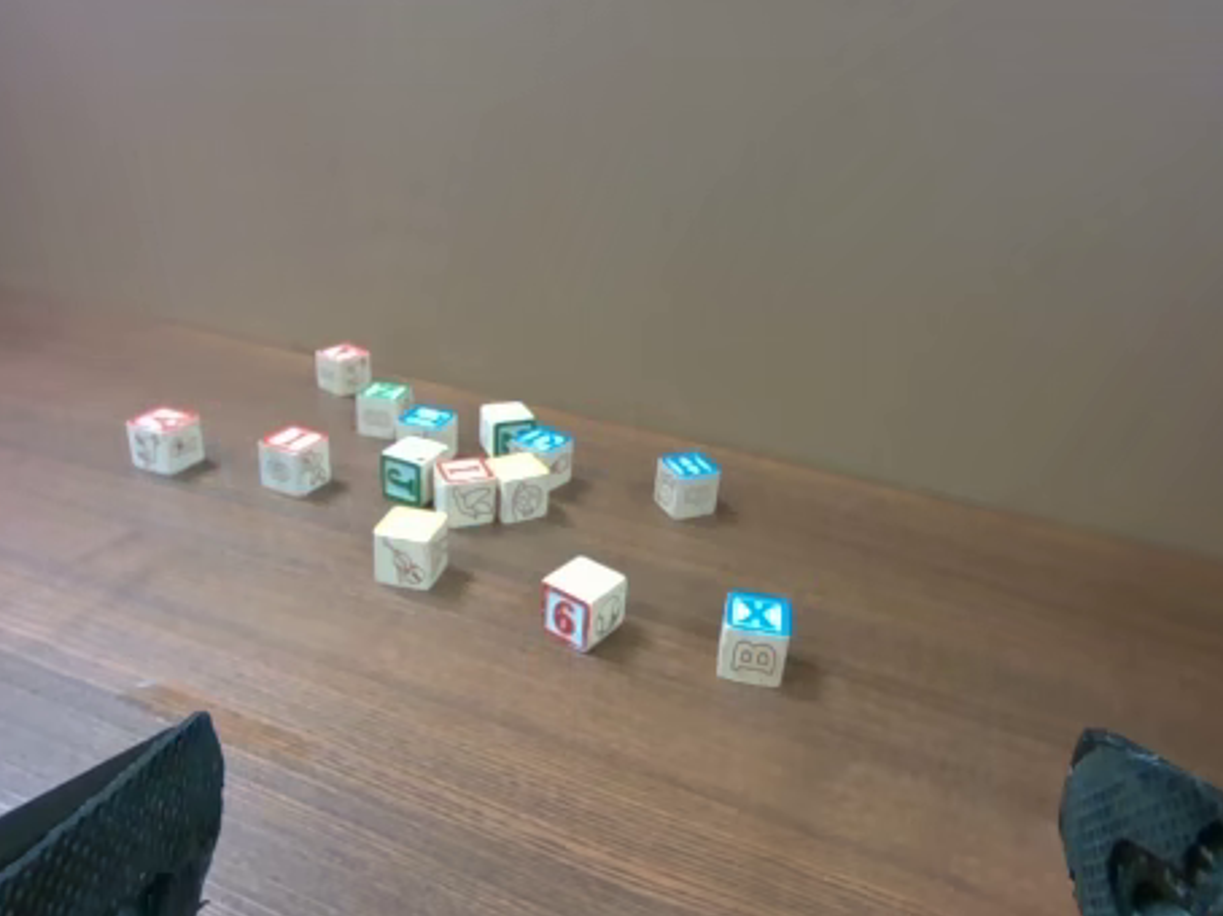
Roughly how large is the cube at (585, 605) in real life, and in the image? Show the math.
Real size ≈ 4.4 cm
Edges: (585, 559), (585, 650)
Size in the image = 650 − 559 = 91 px
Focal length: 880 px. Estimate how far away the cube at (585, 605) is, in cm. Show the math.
Depth = focal length × real size ÷ size in the image = 880 × 4.4 ÷ 91 = 42.5 cm
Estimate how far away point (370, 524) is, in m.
0.504
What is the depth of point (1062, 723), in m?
0.403
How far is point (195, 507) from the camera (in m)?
0.501
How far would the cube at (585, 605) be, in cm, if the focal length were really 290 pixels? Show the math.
Depth = focal length × real size ÷ size in the image = 290 × 4.4 ÷ 91 = 14.0 cm
